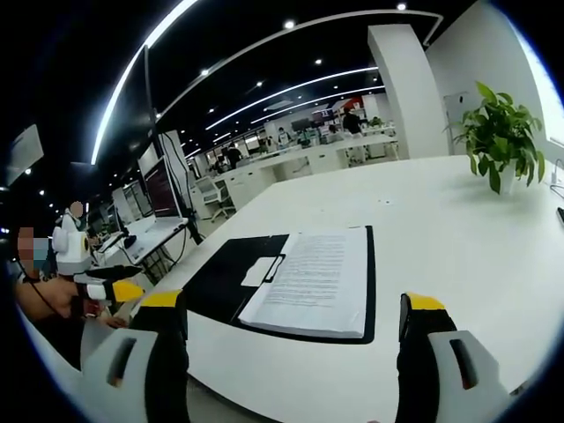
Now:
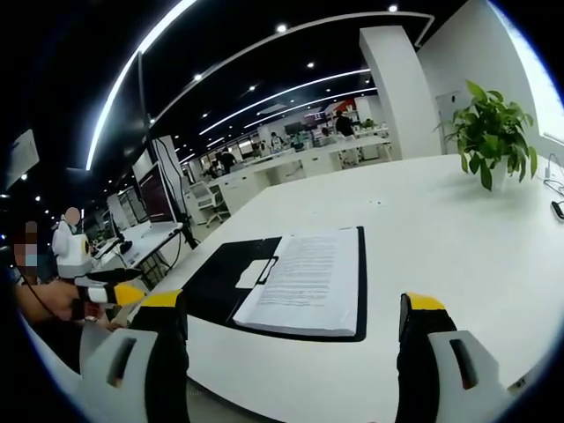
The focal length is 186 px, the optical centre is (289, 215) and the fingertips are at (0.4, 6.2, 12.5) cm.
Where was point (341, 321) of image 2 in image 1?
[349, 322]
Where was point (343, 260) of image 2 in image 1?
[351, 259]
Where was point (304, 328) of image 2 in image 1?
[311, 329]
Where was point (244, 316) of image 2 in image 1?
[250, 316]
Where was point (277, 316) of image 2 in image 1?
[283, 316]
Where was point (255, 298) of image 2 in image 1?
[261, 297]
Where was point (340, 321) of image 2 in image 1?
[349, 322]
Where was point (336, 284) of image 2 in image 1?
[344, 284]
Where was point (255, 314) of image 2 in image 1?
[261, 313]
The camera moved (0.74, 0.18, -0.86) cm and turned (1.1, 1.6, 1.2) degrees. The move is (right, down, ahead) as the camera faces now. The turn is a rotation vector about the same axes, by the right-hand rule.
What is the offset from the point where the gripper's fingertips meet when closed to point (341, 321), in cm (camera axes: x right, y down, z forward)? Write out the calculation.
Match in image 1: (349, 322)
Lens distortion: too large to triangulate
Depth by eye ≈ 23.7 cm
Right of the camera ≈ 7.6 cm
Down from the camera ≈ 15.7 cm
Offset = (right, down, depth) − fingertips = (7.6, 15.7, 23.7) − (0.4, 6.2, 12.5) = (7.2, 9.5, 11.2) cm
Would closing now pinch that exact spot? no
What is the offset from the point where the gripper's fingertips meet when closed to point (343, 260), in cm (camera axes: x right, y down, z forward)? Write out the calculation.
Match in image 1: (351, 259)
Lens distortion: small
Without the rotation = (351, 259) rotated by (-1.1, -1.6, -1.2) degrees = (346, 261)
Shift in x = 346 − 343 = 3 px, too small to triangulate
Depth by eye ≈ 36.9 cm
Right of the camera ≈ 11.2 cm
Down from the camera ≈ 9.4 cm
Offset = (right, down, depth) − fingertips = (11.2, 9.4, 36.9) − (0.4, 6.2, 12.5) = (10.8, 3.2, 24.4) cm
Would closing now pinch that exact spot? no
